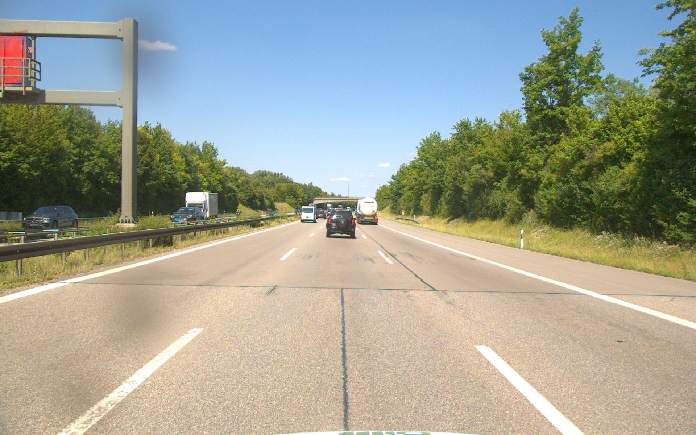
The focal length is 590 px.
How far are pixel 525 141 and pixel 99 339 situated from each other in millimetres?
43062

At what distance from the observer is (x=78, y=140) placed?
65.5m

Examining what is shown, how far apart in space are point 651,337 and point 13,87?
22.0m

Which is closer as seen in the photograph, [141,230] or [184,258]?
[184,258]

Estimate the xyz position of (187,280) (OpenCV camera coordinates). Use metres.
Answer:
(-3.42, 1.31, 12.08)

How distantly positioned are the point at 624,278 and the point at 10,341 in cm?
1280

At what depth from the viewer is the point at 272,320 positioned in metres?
7.97

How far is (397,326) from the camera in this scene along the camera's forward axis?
7704mm

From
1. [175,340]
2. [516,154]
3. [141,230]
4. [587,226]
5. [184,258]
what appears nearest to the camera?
[175,340]

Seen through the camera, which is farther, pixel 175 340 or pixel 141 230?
pixel 141 230

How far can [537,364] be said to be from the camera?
6.00 meters

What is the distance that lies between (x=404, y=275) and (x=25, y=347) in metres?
9.35

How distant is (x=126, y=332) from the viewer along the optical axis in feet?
23.2

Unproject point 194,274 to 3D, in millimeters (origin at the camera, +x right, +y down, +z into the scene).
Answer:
(-3653, 1318, 13405)

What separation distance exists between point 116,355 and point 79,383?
0.88 meters

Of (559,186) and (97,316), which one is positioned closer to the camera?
(97,316)

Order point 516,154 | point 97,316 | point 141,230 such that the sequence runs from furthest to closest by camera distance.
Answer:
point 516,154 → point 141,230 → point 97,316

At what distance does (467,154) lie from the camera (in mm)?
64740

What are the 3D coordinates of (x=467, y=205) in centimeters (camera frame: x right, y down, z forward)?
(1201, -84, 6188)

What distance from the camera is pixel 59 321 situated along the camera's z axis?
7.59m

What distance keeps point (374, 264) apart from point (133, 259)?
22.8ft

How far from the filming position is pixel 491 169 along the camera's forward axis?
54008mm

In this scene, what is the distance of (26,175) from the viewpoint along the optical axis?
50.9 metres
